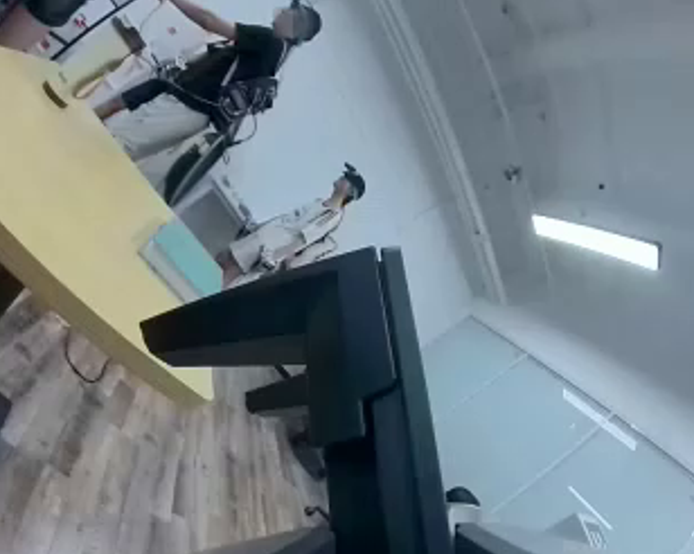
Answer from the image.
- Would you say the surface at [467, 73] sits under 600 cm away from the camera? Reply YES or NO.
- YES
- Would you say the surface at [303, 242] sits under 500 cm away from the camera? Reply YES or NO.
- YES
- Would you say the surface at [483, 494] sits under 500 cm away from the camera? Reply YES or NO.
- YES
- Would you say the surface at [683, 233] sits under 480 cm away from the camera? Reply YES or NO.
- YES
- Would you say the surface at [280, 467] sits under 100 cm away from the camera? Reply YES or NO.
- NO
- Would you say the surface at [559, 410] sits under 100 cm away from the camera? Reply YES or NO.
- NO
